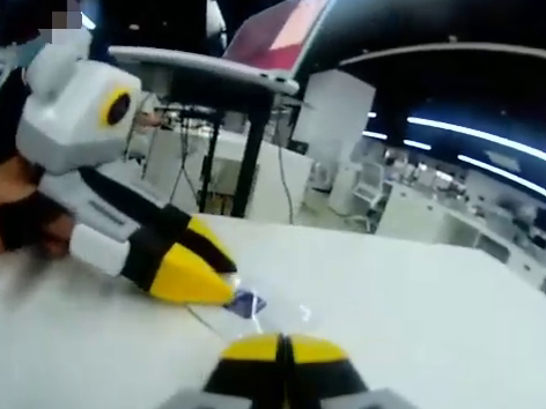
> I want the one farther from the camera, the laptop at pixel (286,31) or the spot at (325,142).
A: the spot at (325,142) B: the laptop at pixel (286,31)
A
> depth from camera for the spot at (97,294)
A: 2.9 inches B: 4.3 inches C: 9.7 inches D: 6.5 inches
B
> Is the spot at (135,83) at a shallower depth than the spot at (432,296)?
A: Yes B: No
A
